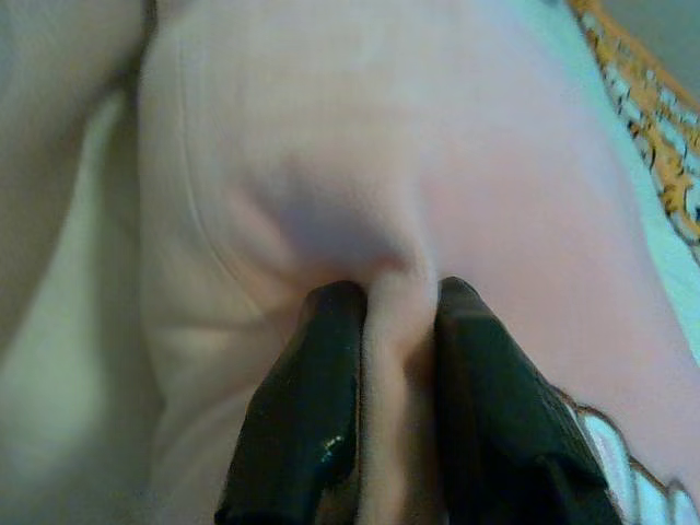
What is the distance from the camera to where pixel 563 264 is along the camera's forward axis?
0.12 meters

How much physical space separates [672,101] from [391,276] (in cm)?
135.8

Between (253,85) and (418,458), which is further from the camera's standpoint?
(253,85)

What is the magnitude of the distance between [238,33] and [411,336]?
0.09 metres

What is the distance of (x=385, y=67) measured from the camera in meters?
0.11

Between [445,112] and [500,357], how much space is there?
68mm

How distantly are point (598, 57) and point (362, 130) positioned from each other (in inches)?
40.54

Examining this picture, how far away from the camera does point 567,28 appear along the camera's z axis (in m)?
0.89

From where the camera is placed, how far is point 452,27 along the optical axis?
0.14 meters

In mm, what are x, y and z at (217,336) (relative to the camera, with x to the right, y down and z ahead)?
(-32, 17, 104)

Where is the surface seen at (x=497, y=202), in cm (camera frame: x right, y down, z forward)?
(3.6, -1.5, 11.3)

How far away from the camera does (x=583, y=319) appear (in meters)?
0.12

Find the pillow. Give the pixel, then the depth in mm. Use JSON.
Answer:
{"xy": [395, 306], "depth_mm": 79}

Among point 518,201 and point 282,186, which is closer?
point 282,186

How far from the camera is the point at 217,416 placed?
99 mm

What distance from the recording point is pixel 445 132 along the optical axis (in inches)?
4.24

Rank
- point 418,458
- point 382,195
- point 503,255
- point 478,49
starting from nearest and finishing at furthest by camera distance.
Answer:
point 418,458
point 382,195
point 503,255
point 478,49

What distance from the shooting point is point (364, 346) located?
75 millimetres
